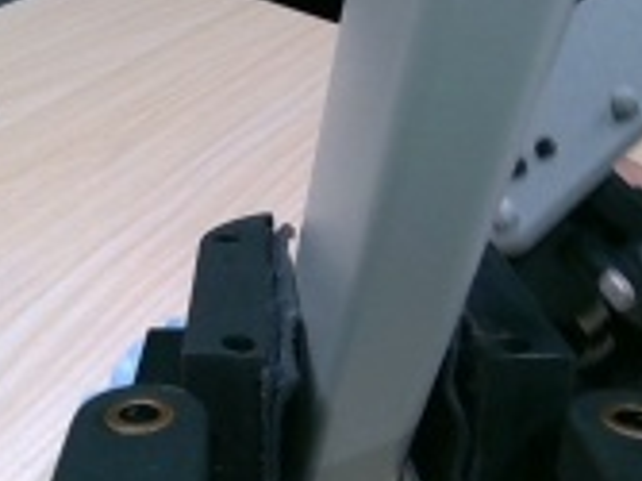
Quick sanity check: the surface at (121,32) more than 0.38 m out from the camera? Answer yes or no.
Yes
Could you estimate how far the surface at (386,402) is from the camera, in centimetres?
About 7.9 cm
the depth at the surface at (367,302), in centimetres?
About 7.2 cm
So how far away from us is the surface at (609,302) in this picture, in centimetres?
About 18.1 cm
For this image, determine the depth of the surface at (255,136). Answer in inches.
About 18.4 in
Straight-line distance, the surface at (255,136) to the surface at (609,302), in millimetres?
About 311 mm
